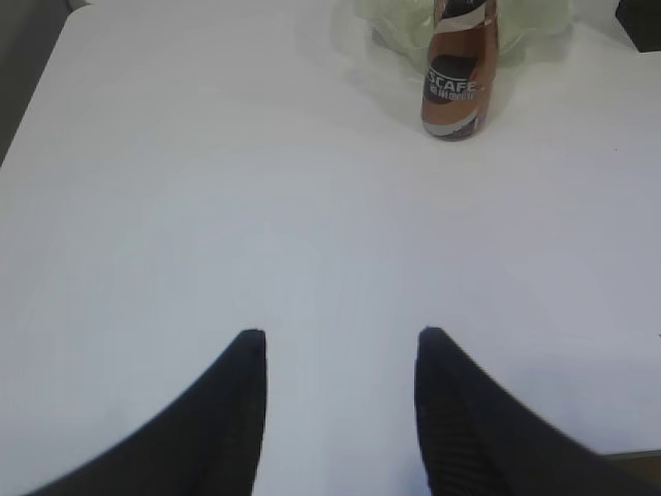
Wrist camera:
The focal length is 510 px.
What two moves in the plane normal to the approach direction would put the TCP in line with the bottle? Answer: 9.8 cm right and 6.7 cm up
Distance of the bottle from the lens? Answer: approximately 39.0 cm
